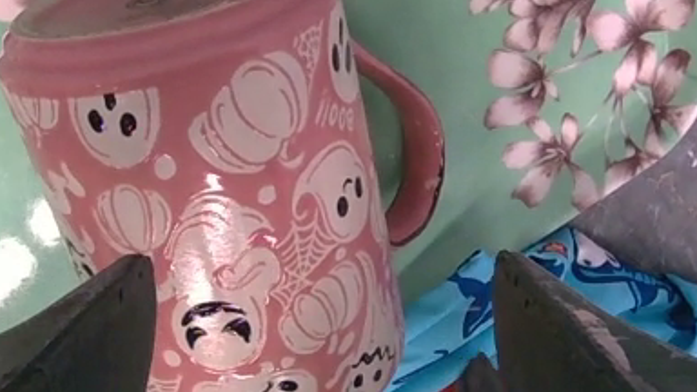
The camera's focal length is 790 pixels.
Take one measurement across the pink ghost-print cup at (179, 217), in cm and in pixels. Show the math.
True span ≈ 7.6 cm
Edge pixels: (71, 247), (372, 164)
Span in pixels = √((372 − 71)² + (247 − 164)²) = 312 px
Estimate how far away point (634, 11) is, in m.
0.294
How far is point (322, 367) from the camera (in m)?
0.201
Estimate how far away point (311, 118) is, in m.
0.176
